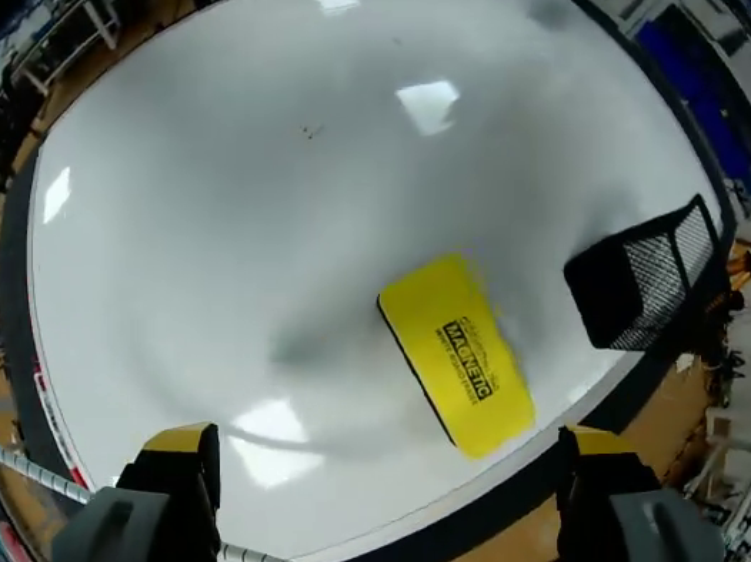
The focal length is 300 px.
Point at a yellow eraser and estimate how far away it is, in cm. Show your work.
Position in the image: (436, 311)
Endpoints: (418, 379), (501, 336)
Size in pixels = √((501 - 418)² + (379 - 336)²) = 93 px
Actual size ≈ 4.9 cm
Depth = focal length · actual size / size in pixels = 300 · 4.9 / 93 = 15.8 cm
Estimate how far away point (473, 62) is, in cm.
19.9
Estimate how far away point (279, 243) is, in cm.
17.0
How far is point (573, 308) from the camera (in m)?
0.186
